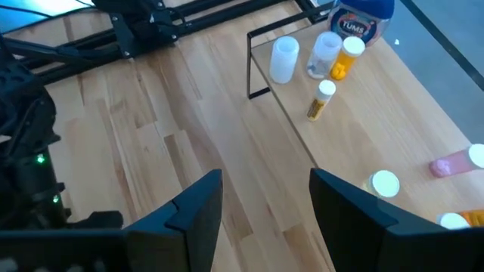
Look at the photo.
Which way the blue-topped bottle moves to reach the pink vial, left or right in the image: right.
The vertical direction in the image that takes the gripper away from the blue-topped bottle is down.
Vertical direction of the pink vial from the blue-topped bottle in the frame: down
